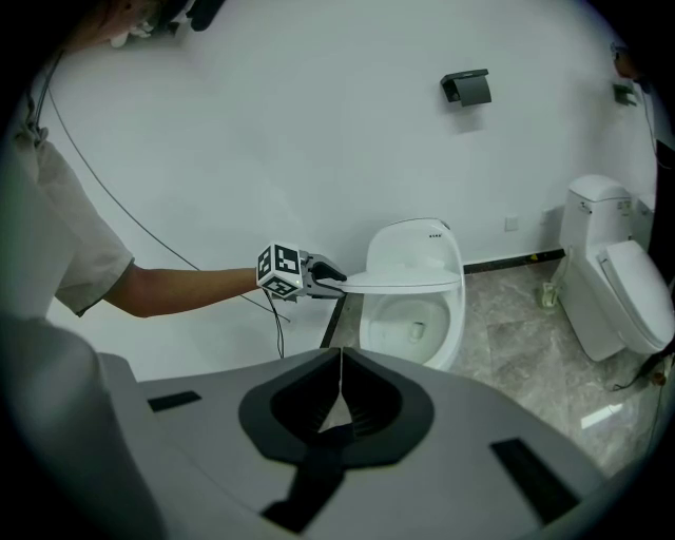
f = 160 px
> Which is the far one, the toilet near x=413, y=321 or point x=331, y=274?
The toilet near x=413, y=321.
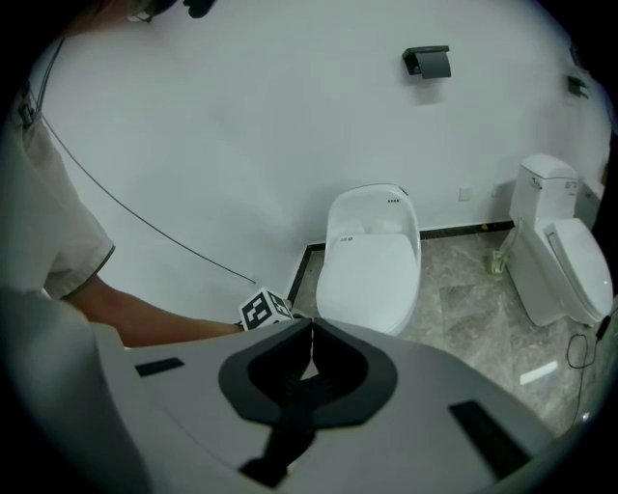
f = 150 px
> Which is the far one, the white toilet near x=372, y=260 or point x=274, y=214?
Point x=274, y=214.
